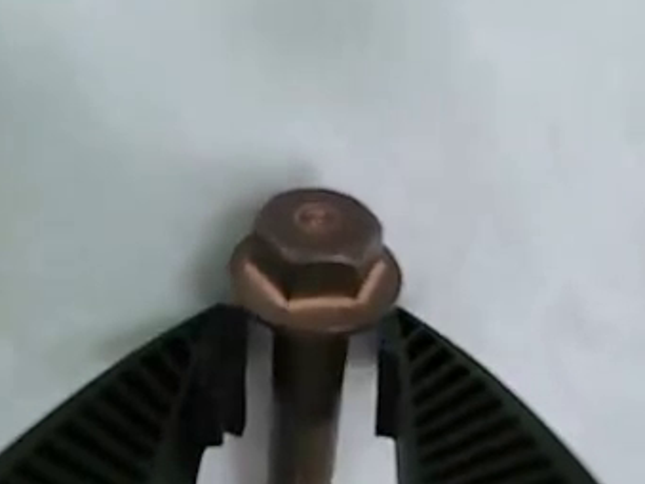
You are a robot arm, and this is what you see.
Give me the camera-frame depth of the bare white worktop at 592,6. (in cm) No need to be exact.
11 cm
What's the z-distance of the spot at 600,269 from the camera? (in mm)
130 mm
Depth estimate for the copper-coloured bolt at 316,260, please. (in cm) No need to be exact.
11 cm
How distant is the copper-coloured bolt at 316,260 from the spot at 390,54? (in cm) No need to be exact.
3 cm
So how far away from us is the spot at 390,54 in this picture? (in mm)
109 mm
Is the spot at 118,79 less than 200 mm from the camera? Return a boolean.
true
